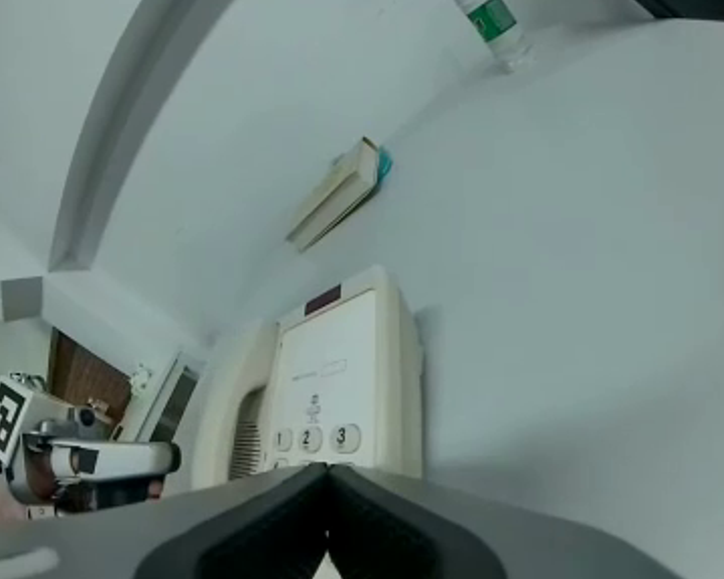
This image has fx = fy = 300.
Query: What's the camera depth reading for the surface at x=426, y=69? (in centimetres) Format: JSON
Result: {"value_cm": 76}
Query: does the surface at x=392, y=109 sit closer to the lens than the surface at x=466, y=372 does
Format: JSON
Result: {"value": false}
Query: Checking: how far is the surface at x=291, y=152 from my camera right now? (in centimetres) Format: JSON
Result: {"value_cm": 90}
